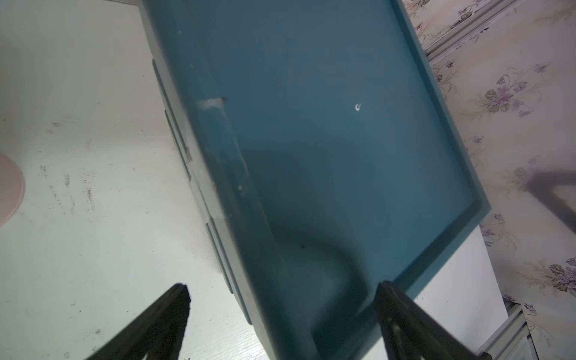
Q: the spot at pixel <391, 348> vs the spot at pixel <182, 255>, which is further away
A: The spot at pixel <182, 255>.
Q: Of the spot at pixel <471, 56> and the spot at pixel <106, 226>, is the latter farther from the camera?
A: No.
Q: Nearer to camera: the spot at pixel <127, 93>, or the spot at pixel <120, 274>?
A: The spot at pixel <120, 274>.
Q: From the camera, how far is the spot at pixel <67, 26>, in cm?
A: 26.3 cm.
